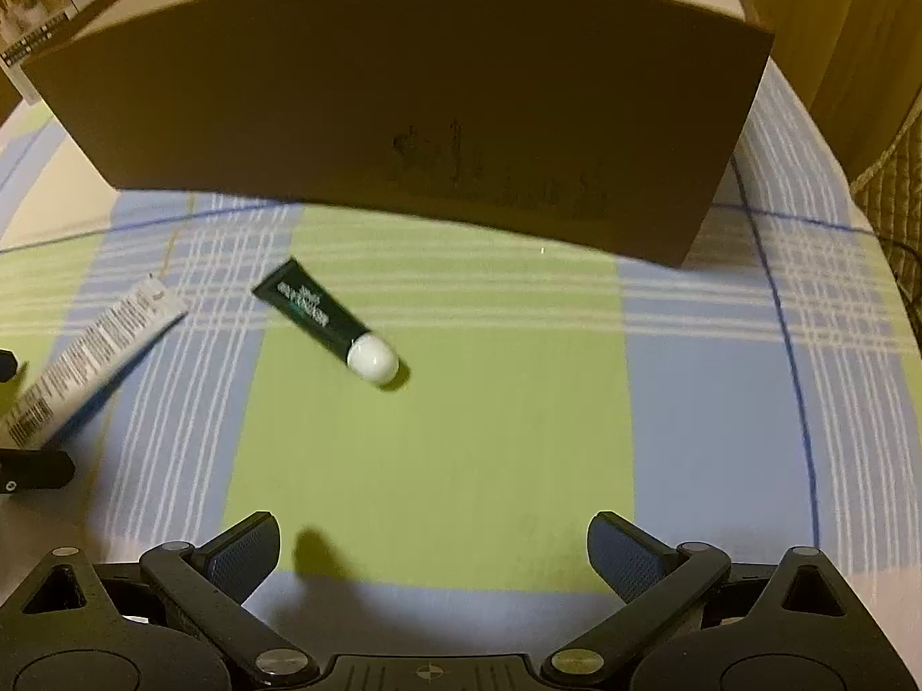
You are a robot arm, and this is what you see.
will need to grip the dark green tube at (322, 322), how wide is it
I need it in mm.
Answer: 17 millimetres
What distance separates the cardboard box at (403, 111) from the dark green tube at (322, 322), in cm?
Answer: 8.4 centimetres
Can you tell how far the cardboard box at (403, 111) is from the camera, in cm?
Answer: 15.6 centimetres
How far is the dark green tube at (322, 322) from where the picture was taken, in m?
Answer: 0.189 metres
